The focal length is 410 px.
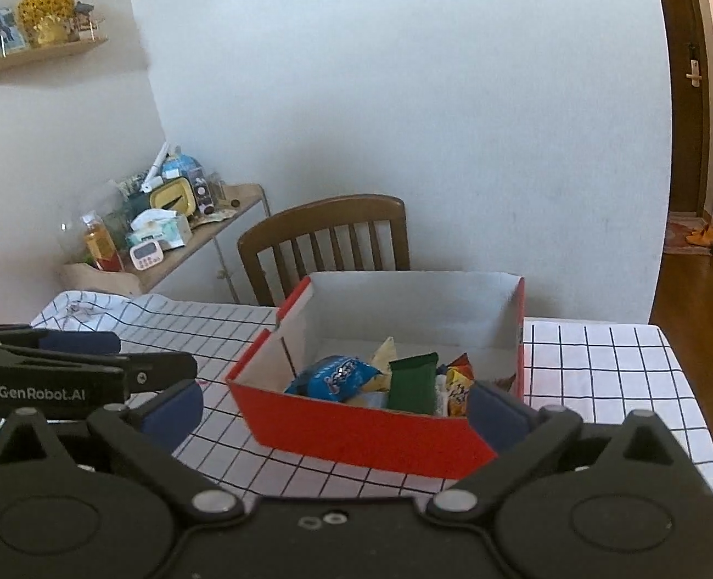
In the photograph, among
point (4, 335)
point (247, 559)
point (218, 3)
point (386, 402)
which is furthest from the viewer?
point (218, 3)

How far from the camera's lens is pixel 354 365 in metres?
0.397

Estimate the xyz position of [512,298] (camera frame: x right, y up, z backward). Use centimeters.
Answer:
(18.7, -1.1, -46.3)

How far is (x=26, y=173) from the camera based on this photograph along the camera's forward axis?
30.70 inches

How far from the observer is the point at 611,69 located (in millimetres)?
809

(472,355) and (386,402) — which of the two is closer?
(386,402)

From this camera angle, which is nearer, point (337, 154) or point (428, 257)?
point (337, 154)

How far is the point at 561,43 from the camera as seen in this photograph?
82.0 cm

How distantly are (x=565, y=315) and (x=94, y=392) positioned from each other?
4.484 feet

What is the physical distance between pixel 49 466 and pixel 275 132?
4.162ft

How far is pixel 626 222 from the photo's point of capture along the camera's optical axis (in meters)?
1.015

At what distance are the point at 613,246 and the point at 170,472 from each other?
1.308 meters

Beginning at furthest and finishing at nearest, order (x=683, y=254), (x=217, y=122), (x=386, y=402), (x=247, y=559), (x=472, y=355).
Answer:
1. (x=683, y=254)
2. (x=217, y=122)
3. (x=472, y=355)
4. (x=386, y=402)
5. (x=247, y=559)

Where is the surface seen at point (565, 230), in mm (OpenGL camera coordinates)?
(622, 173, -1094)

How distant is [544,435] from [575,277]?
49.94 inches

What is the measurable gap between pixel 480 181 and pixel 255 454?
0.954 meters

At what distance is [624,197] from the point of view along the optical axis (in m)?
0.980

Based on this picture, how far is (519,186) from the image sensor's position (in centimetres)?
107.3

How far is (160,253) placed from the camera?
92.4cm

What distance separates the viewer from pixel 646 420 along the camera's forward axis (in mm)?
73

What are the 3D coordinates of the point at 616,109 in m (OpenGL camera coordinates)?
(0.708, 0.482, -0.861)

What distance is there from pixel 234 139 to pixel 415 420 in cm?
119.1

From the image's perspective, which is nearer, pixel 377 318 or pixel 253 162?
pixel 377 318
